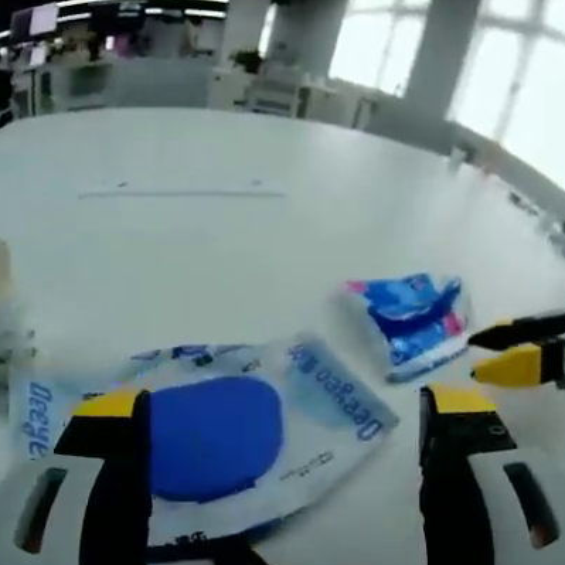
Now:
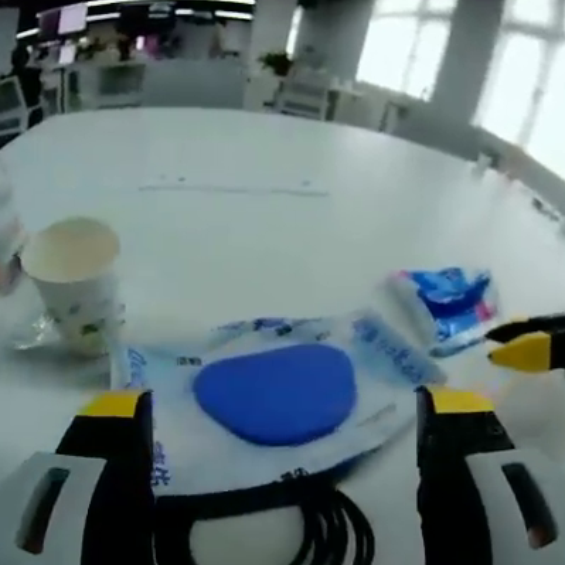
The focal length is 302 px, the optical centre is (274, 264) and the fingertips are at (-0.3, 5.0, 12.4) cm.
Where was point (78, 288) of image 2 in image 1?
out of view
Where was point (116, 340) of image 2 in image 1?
[24, 372]
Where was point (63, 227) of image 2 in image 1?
out of view
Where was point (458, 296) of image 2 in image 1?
[422, 310]
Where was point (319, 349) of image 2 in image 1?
[244, 382]
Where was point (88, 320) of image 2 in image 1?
out of view
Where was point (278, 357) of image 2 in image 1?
[196, 393]
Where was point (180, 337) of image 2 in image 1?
[89, 369]
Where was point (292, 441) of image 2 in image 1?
[202, 496]
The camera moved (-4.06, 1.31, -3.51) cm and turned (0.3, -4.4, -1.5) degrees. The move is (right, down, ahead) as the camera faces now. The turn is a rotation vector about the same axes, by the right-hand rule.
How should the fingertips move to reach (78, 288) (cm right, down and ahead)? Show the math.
Match in image 1: out of view, so can't triangulate
Depth ≈ 14.0 cm
Right of the camera ≈ -10.8 cm
Down from the camera ≈ 1.3 cm
From the fingertips = (right, down, depth) - fingertips = (-10.8, 1.3, 14.0) - (-0.3, 5.0, 12.4) = (-10.5, -3.7, 1.6) cm
Between the fingers? no
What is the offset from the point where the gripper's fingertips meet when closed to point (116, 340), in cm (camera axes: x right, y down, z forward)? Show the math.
Match in image 1: (24, 372)
Lens distortion: too large to triangulate
Depth ≈ 19.2 cm
Right of the camera ≈ -11.5 cm
Down from the camera ≈ 5.5 cm
From the fingertips = (right, down, depth) - fingertips = (-11.5, 5.5, 19.2) - (-0.3, 5.0, 12.4) = (-11.2, 0.5, 6.8) cm
Between the fingers? no
